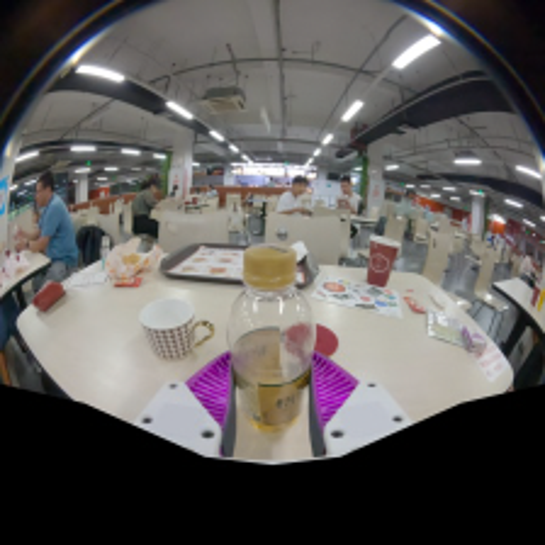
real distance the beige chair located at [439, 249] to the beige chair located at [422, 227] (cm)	364
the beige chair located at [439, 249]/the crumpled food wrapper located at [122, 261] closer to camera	crumpled food wrapper
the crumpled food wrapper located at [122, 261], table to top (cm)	6
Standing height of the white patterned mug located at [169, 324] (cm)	6
